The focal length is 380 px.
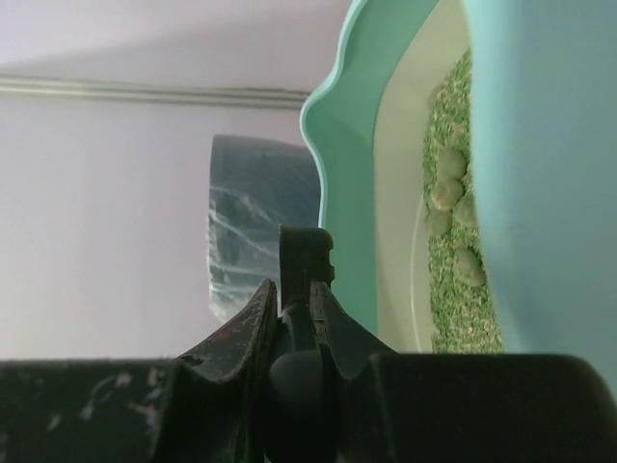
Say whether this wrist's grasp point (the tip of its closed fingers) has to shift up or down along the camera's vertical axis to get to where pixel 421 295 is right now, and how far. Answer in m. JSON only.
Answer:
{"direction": "down", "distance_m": 0.048}

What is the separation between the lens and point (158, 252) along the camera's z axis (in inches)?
33.21

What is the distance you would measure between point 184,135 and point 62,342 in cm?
52.3

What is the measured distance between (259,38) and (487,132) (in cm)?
70.7

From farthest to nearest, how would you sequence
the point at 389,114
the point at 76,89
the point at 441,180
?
the point at 76,89, the point at 389,114, the point at 441,180

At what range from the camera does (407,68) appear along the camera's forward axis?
1.189 feet

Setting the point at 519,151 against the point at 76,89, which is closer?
the point at 519,151

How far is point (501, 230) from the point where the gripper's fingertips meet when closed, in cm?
7.5

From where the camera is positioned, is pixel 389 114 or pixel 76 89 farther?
pixel 76 89

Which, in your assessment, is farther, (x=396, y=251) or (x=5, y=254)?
(x=5, y=254)

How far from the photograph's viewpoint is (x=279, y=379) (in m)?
0.08

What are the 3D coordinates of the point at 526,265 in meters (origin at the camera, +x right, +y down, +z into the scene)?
(0.069, 0.010, 0.118)

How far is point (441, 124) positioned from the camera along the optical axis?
0.38m

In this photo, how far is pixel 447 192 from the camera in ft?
1.17

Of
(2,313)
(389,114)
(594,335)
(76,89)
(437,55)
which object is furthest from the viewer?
(76,89)

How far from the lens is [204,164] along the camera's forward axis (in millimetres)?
886

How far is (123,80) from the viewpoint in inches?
33.40

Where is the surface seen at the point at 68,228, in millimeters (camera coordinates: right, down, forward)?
(-521, -14, 813)

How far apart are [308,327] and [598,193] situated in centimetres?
9.9

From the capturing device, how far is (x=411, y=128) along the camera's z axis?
420mm

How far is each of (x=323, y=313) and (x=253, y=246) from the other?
318 mm

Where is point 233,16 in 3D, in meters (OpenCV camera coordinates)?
(-0.132, -0.386, 0.664)

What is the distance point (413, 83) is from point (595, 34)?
0.27m

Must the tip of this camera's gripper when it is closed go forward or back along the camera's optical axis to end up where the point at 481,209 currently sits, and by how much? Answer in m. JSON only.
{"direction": "back", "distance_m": 0.021}

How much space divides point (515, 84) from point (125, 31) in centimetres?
76.7

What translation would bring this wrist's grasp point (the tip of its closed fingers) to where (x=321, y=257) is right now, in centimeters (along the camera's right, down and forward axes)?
(1.0, -0.9, 3.5)

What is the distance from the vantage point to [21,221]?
798 millimetres
